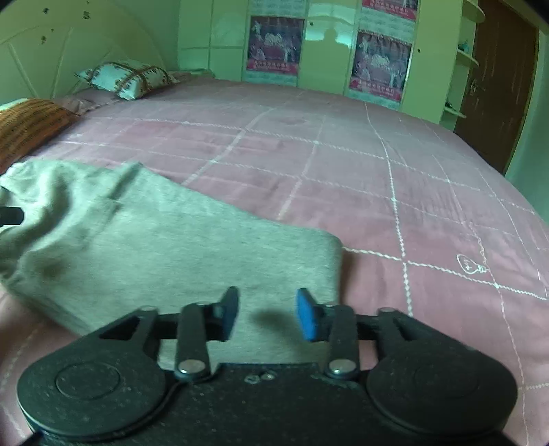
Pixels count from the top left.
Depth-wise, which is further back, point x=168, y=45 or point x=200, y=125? point x=168, y=45
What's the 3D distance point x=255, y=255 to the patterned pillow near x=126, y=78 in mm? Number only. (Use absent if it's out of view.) 1040
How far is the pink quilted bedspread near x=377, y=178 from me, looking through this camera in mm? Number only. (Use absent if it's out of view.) 403
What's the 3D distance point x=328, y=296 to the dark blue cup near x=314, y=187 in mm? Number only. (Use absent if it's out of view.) absent
